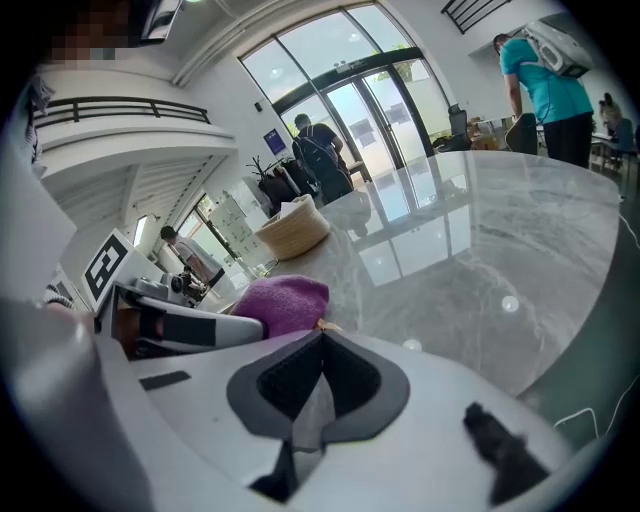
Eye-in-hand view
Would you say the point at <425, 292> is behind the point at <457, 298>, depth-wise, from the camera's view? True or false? True
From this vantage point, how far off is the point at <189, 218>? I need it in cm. 359 cm
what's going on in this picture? a gripper is at a shiny grey marbled table with a purple cloth and a tan basket on it, in a bright room with tall glass doors and several people in the background.
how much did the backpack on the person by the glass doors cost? can't tell from the photo
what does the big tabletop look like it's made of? it looks like polished grey marble or a similar stone.
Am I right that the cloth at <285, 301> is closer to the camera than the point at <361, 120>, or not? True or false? True
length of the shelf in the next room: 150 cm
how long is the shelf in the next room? 150 cm
